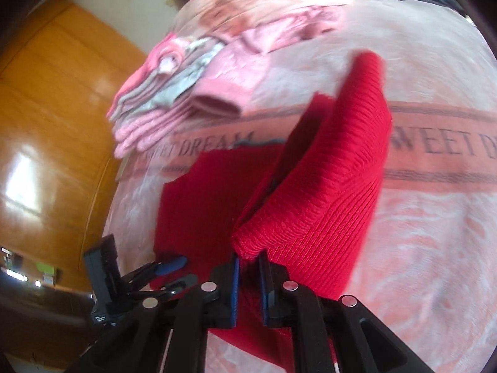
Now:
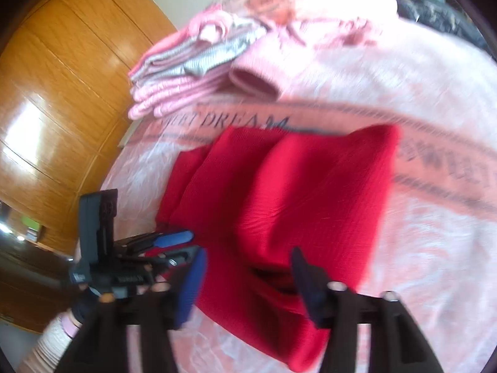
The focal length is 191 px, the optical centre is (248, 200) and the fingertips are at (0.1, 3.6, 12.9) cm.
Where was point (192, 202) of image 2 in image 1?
[180, 230]
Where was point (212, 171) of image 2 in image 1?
[193, 198]
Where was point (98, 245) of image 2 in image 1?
[108, 288]
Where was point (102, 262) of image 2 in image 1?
[115, 300]
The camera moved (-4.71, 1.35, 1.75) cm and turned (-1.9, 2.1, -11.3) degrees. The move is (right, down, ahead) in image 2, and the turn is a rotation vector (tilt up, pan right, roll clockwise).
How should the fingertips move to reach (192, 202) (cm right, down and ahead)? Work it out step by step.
Match in image 1: (180, 230)
Lens distortion: too large to triangulate
Depth by eye ≈ 28.4 cm
Right of the camera ≈ -8.5 cm
Down from the camera ≈ 0.3 cm
Offset = (right, down, depth) - fingertips = (-8.5, 0.3, 28.4) - (0.1, 3.6, 12.9) = (-8.6, -3.3, 15.5) cm
Between the fingers? no
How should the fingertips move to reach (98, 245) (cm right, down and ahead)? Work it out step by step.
Match in image 1: (108, 288)
Lens distortion: too large to triangulate
Depth by eye ≈ 14.9 cm
Right of the camera ≈ -15.5 cm
Down from the camera ≈ 4.7 cm
Offset = (right, down, depth) - fingertips = (-15.5, 4.7, 14.9) - (0.1, 3.6, 12.9) = (-15.6, 1.1, 2.0) cm
Between the fingers? no
